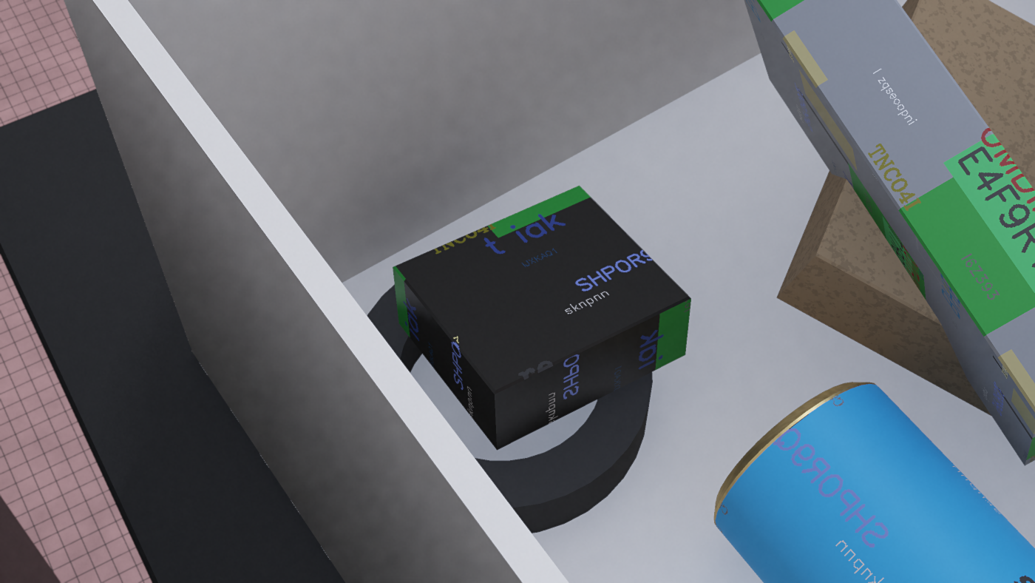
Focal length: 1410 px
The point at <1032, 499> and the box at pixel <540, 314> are 20 centimeters apart.
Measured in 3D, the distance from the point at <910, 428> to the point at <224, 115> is 25 centimeters.
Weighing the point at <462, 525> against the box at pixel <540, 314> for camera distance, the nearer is the point at <462, 525>.
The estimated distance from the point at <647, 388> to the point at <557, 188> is 12 centimeters.
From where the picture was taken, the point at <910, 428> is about 46 centimeters away.
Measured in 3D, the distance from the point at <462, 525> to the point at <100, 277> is 34 centimeters.
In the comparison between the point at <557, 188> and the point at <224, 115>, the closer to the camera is the point at <224, 115>.
